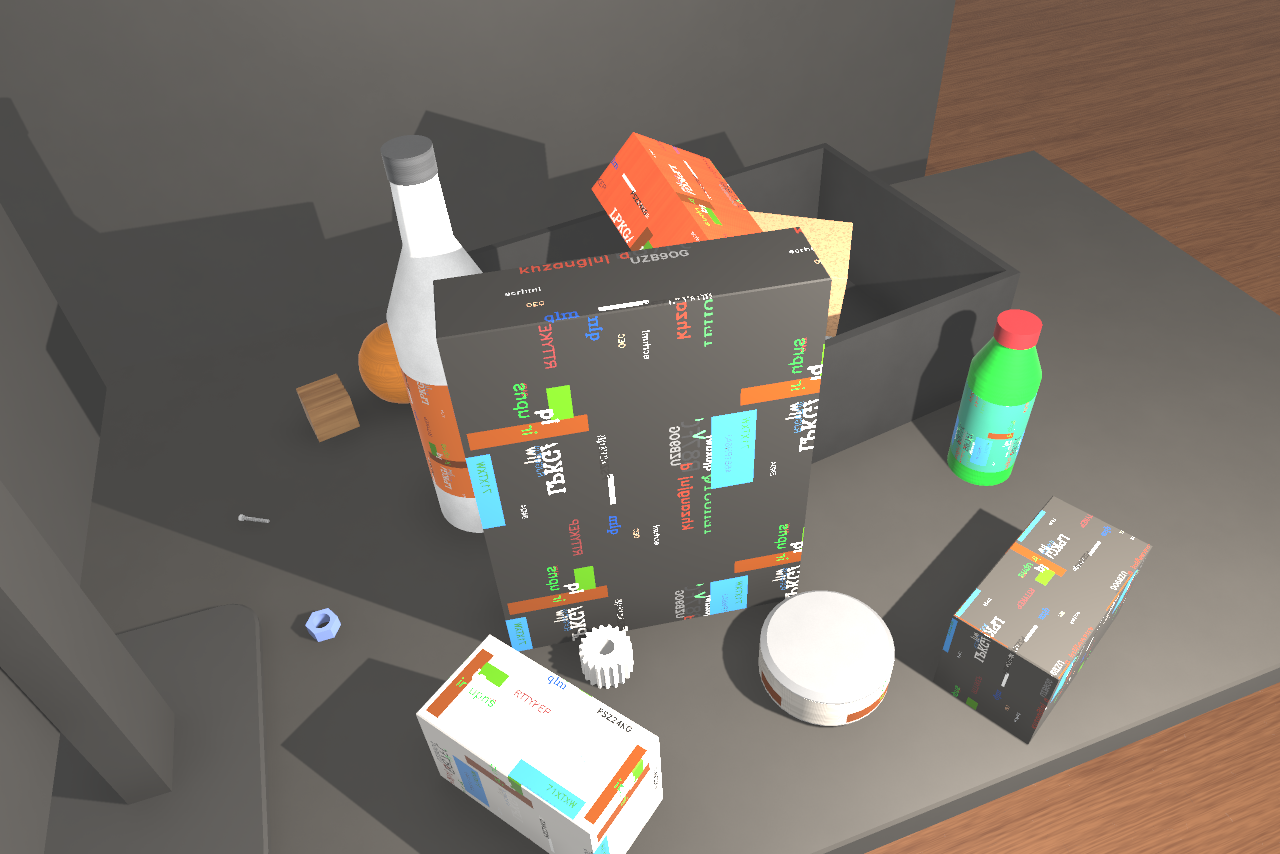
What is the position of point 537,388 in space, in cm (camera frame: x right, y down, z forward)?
(-5.4, -2.0, 49.1)

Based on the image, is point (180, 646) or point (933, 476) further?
point (933, 476)

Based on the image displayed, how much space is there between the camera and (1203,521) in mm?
699

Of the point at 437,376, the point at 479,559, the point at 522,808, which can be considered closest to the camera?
the point at 522,808

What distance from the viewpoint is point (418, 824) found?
0.56 metres

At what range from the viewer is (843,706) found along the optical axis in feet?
1.88

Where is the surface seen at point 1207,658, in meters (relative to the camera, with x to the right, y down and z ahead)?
(0.373, 0.152, 0.616)

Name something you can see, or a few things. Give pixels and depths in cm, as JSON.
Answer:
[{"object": "cube", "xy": [328, 407], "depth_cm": 79.1}]

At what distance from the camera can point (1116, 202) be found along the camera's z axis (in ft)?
7.09

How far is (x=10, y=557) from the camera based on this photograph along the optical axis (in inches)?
17.68

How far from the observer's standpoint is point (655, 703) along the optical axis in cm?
61.1

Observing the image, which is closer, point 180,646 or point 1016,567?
point 1016,567

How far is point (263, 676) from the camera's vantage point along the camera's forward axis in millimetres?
636

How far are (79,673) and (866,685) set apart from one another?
0.44 meters

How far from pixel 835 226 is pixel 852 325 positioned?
0.396ft

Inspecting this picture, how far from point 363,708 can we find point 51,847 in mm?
187

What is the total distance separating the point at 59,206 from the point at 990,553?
0.98 meters

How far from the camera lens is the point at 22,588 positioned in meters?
0.45
